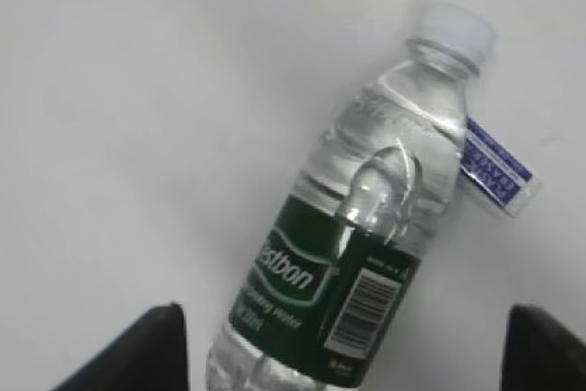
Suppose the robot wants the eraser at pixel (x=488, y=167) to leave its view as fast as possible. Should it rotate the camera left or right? left
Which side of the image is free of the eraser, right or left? left
